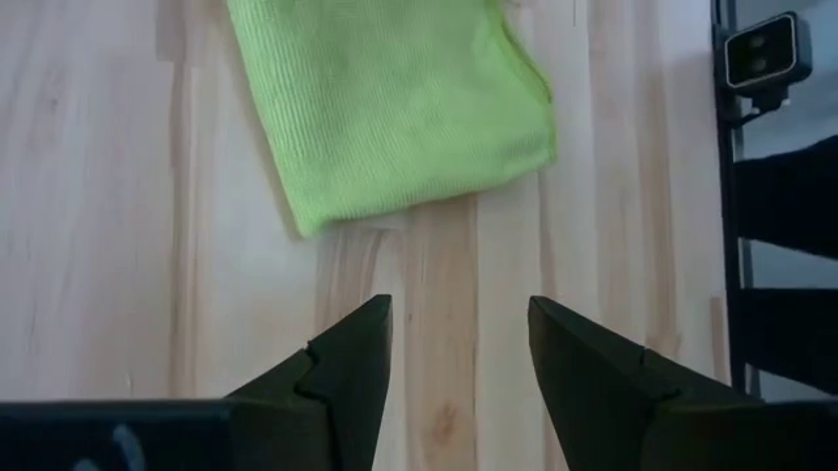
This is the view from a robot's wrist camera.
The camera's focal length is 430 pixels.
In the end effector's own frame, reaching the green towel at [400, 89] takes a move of 0.02 m left, 0.05 m up and 0.12 m forward.
